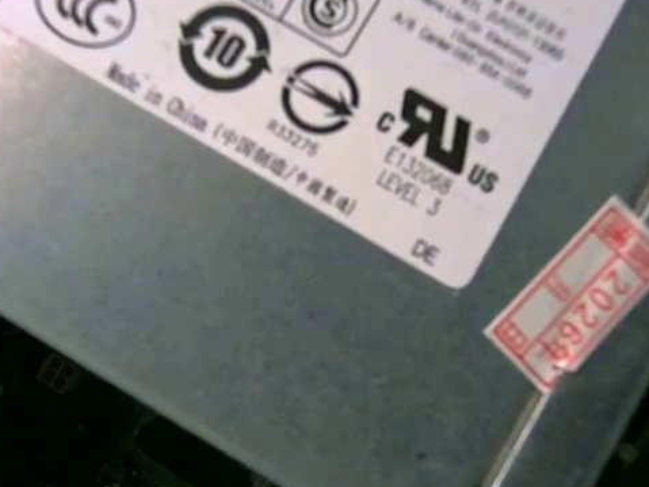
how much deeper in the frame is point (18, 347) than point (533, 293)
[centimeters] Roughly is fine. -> Taking point (533, 293) as the reference, point (18, 347) is farther away by 13 cm.
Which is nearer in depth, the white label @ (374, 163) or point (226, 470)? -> Comparing the white label @ (374, 163) and point (226, 470), the smaller distance from the camera belongs to the white label @ (374, 163).
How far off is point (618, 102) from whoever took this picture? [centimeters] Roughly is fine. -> From the viewpoint of this photo, point (618, 102) is 4 cm away.
